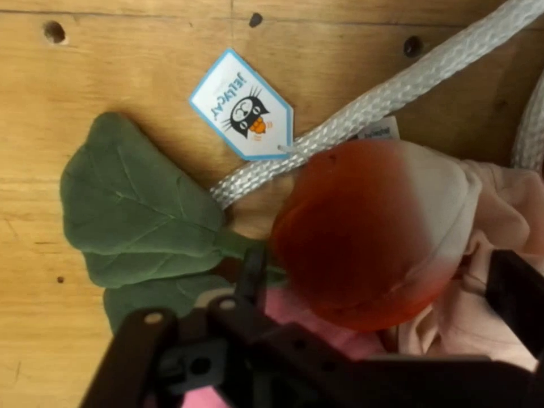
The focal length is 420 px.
distance from camera to the tag at (244,108), in centimetres? Roughly is fine.
I'd estimate 19 cm.

Tell me the distance from the camera to point (378,71). In centimetres, please. Roughly is fine.
I'd estimate 18 cm.

Compute the depth of point (281,179) in camera coordinates. In centimetres, please. Roughly is fine.
Roughly 21 cm from the viewpoint.

please estimate depth for the plush vegetable at (370,236)
In centimetres, please. Roughly is fine.
Estimated at 14 cm.

point (210,102) further than 39 cm from cam
True or false?
False.

What depth would a depth sensor at the camera report for point (434,215), in centimetres? Roughly is fine.
About 14 cm from the camera.

What distance separates point (372,127) from the camera, in centimetres? Roughly is fine.
Estimated at 19 cm.

From where this photo was taken, how far away is point (118,287), in centimetres? Roughly is fine.
Point (118,287) sits about 21 cm away.

